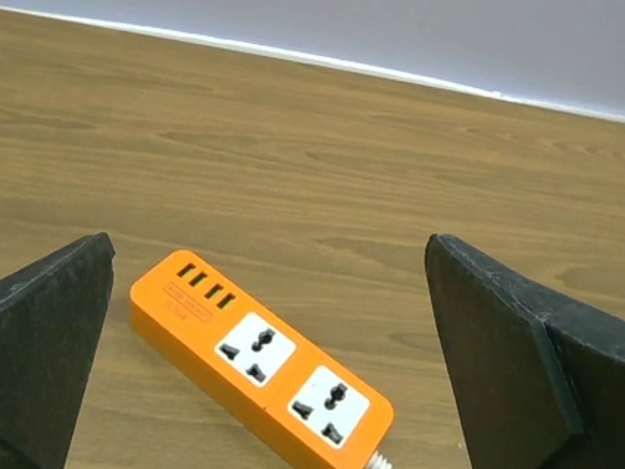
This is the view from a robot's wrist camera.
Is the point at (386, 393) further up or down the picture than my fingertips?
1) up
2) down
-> 2)
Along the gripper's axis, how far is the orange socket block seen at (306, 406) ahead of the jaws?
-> 1.6 cm.
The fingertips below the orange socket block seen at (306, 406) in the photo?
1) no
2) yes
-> 1)
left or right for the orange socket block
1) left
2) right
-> 2)
